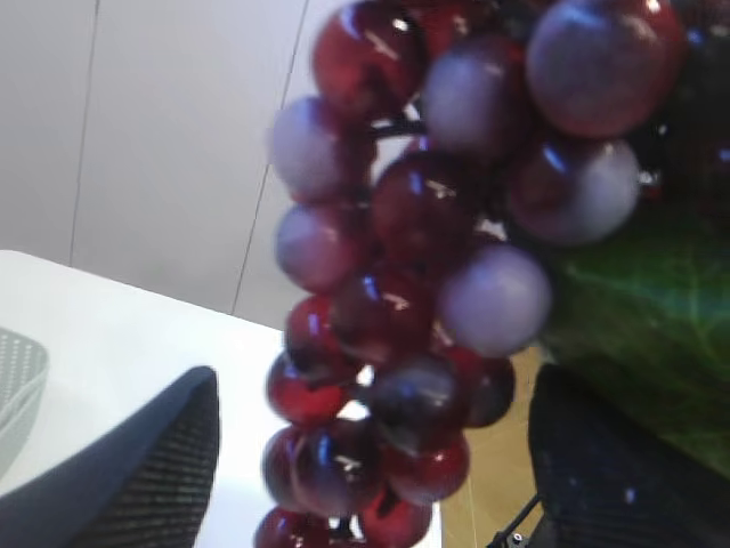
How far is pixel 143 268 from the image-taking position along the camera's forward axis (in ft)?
4.232

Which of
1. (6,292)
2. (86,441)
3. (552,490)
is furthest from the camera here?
(6,292)

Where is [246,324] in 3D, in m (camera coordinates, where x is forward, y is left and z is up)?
(0.719, 0.152, -0.090)

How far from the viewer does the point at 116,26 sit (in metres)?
1.108

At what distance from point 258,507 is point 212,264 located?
0.858 m

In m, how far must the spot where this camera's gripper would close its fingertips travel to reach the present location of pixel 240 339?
0.593

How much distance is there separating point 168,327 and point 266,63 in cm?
65.8

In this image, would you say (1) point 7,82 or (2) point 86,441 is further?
(1) point 7,82

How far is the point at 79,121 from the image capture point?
1171 mm

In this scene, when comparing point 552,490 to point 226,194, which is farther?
point 226,194

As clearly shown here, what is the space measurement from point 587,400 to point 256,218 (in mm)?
1182

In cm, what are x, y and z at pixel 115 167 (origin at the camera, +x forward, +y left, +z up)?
(120.4, 53.2, 18.7)

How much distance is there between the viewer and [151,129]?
117.6 cm

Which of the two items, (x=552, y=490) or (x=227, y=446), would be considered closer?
(x=552, y=490)

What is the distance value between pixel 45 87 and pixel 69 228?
303 millimetres

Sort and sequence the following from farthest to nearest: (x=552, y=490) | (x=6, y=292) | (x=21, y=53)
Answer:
(x=21, y=53) > (x=6, y=292) > (x=552, y=490)

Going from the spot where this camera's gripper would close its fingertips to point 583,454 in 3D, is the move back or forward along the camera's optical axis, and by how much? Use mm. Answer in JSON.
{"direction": "back", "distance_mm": 26}

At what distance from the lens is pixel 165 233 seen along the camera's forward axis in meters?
1.256

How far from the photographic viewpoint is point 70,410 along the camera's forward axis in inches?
20.46

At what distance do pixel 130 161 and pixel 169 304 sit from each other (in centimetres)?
61.2

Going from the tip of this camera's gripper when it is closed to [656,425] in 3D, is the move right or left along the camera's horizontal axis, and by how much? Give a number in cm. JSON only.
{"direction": "right", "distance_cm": 4.6}

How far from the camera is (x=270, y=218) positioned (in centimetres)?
124.1

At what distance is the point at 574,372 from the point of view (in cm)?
10.4

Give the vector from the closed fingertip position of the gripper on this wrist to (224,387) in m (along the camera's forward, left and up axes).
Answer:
(0.486, 0.155, -0.111)

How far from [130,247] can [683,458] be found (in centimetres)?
132.1

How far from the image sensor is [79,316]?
63.6 cm

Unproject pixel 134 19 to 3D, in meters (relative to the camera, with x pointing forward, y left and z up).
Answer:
(1.104, 0.451, 0.457)
